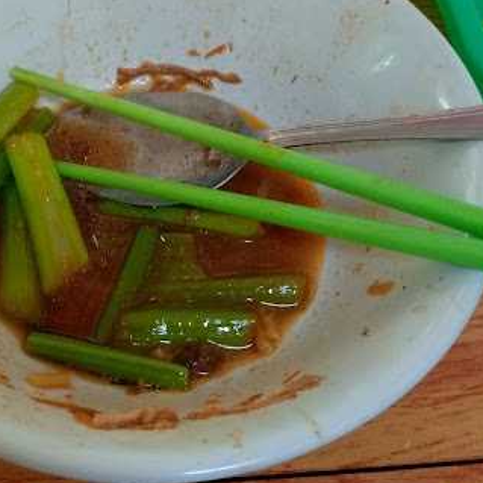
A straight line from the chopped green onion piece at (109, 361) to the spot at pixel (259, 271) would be 5.8 centimetres long.
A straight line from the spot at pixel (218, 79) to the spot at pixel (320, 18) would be 4.6 centimetres long.
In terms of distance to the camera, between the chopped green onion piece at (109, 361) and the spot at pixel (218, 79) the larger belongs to the spot at pixel (218, 79).
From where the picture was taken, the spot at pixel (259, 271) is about 39.1 centimetres away.
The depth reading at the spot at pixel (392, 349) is 33.1 centimetres.
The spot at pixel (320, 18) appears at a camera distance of 41.7 centimetres.
